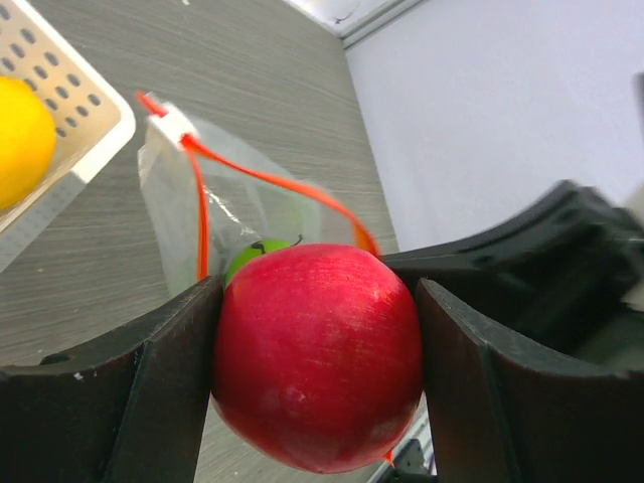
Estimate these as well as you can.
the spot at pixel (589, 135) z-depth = 61.9 centimeters
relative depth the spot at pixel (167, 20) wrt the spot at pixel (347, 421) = 31.3 centimeters
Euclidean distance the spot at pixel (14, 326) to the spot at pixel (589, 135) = 75.5 centimeters
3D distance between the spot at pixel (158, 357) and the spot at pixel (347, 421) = 5.1 centimeters
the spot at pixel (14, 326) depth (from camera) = 24.2 centimeters
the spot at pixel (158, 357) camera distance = 9.0 centimeters
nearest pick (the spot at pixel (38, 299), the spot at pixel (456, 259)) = the spot at pixel (456, 259)
